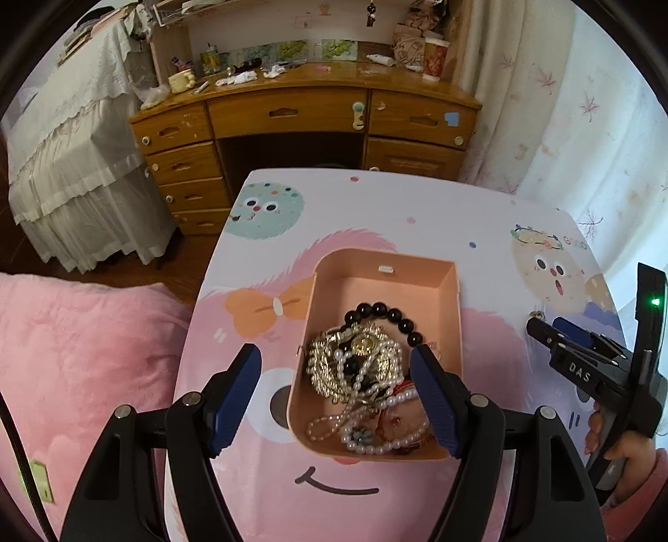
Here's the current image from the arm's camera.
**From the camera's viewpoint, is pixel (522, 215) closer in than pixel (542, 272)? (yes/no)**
no

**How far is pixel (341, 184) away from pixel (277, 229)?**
12 cm

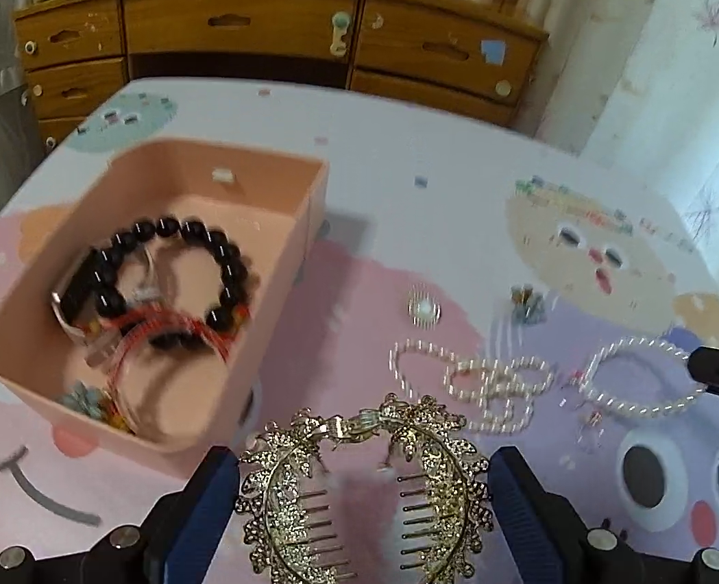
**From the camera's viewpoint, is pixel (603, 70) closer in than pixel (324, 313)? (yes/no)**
no

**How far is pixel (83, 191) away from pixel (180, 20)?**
64 cm

